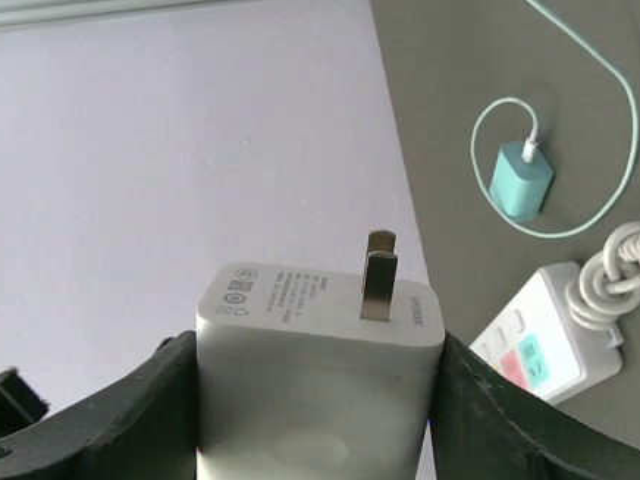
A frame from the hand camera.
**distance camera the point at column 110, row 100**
About 79.7 centimetres.

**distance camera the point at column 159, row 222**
About 78.2 centimetres.

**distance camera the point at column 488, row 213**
About 52.3 centimetres.

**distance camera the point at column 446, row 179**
About 61.0 centimetres.

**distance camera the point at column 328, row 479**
About 13.0 centimetres.

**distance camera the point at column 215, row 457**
About 13.0 centimetres.

